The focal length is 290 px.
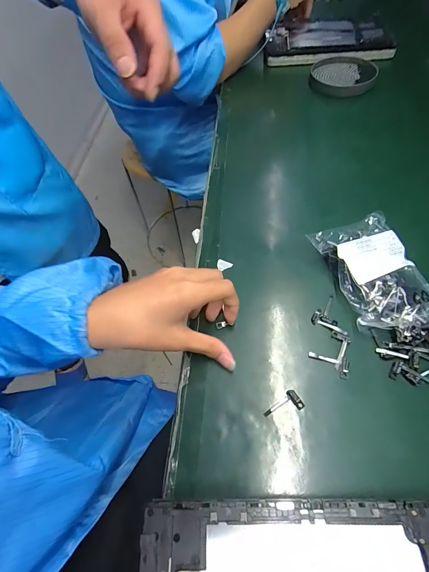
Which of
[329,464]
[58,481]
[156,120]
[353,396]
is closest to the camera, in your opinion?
[58,481]

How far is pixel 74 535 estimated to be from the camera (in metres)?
0.24

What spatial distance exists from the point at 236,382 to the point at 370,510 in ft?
0.43

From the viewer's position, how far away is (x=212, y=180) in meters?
0.42

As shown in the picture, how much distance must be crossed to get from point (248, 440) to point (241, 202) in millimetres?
294

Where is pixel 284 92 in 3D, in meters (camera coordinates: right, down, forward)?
(0.137, -0.381, 0.580)

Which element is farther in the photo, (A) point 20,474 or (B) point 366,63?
(B) point 366,63

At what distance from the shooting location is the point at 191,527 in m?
0.20

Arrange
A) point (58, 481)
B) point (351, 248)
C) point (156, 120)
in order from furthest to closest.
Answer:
point (156, 120) > point (351, 248) > point (58, 481)

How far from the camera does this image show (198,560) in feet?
0.63

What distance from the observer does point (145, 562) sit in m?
0.19

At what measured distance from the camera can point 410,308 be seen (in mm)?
280

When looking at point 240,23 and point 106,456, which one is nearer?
point 106,456

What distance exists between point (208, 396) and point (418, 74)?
66.5 centimetres

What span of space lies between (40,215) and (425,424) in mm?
578

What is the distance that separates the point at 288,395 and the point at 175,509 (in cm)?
12.6

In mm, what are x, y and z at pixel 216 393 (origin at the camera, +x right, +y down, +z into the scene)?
(2, 99, 271)

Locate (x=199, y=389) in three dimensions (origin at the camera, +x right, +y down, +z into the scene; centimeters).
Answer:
(-1.4, 9.6, 27.5)

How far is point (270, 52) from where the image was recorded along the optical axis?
0.62 m

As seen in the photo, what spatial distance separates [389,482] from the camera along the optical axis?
22.6 cm

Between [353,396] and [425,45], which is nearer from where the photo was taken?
[353,396]

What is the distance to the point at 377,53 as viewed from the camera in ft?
1.87

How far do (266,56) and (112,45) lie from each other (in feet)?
1.61
